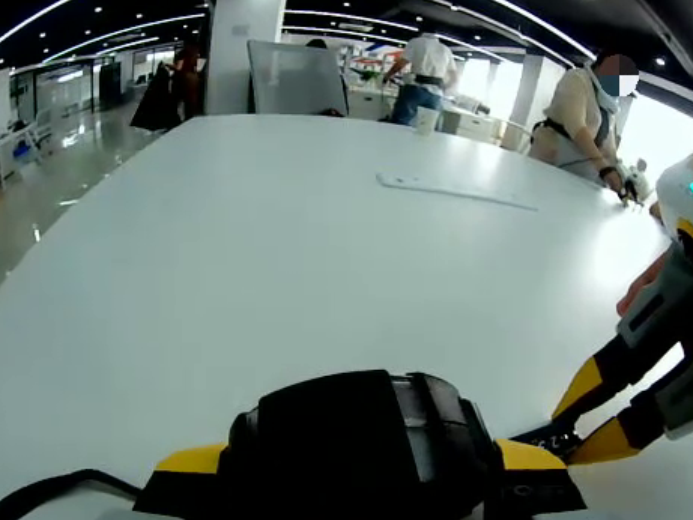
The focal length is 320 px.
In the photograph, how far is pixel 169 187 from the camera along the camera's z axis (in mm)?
389

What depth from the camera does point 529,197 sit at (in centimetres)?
56.9

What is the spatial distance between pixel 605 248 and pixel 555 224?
0.118 m

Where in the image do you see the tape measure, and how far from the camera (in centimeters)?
(346,436), 6.6 centimeters

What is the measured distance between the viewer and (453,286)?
0.275m

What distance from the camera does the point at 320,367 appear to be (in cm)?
18.4

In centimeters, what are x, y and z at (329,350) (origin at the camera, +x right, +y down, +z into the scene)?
(-1.1, 5.7, 19.5)

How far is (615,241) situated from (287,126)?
834mm

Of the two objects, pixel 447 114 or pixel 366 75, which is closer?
pixel 447 114

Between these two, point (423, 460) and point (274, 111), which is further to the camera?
point (274, 111)

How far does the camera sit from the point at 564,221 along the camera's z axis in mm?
505

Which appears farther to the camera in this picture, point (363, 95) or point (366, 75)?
point (366, 75)

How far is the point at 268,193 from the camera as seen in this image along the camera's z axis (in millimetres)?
390

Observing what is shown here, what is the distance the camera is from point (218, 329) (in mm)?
197

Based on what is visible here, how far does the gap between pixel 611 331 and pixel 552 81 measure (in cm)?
485.5

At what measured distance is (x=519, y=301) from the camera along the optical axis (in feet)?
0.890

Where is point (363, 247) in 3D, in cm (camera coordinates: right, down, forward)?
(1.6, -1.2, 30.8)

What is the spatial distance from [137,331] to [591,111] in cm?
156.9
